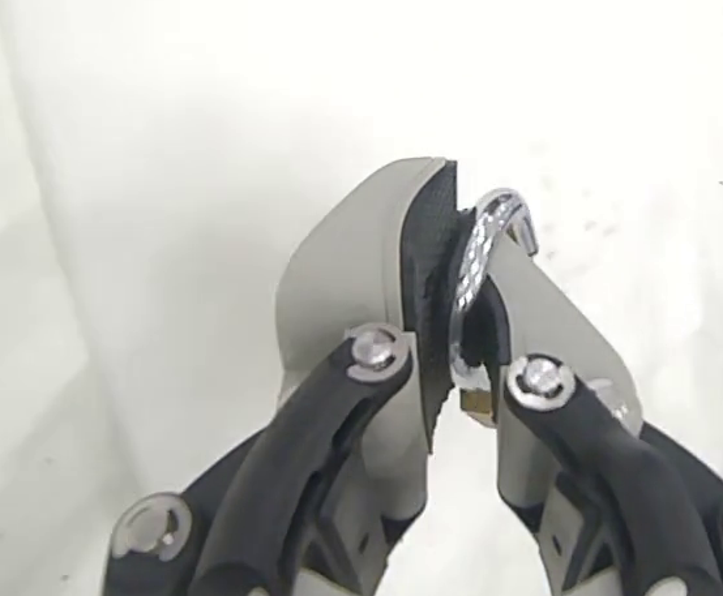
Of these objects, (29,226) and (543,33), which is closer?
(29,226)

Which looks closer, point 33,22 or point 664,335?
point 33,22

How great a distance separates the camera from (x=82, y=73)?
12.2 cm

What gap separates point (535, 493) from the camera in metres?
0.086

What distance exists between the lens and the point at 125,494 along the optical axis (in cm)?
14.0

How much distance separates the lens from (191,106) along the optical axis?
0.445ft

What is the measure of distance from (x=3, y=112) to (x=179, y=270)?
0.143ft

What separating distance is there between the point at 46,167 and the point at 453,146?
0.365ft

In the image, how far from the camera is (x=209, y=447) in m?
0.151

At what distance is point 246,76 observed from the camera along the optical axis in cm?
14.3

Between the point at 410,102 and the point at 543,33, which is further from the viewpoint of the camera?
the point at 543,33

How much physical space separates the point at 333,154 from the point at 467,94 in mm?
58

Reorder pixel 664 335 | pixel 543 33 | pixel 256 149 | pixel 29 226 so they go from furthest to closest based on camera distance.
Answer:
pixel 664 335 → pixel 543 33 → pixel 256 149 → pixel 29 226

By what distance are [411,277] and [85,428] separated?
74 millimetres

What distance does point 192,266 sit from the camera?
0.142 metres

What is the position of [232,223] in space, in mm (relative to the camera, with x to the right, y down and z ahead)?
(-29, -17, 146)

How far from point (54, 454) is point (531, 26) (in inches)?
7.45

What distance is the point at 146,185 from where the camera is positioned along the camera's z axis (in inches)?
5.22

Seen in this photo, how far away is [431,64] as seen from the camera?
179 mm

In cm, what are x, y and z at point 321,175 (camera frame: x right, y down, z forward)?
(-1.0, -3.1, 16.0)

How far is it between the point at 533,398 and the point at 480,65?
0.472 ft

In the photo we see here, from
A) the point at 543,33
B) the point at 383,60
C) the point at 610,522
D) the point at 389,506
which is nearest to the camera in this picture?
the point at 610,522

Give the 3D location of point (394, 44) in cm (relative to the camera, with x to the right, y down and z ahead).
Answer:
(0.9, -7.1, 16.9)
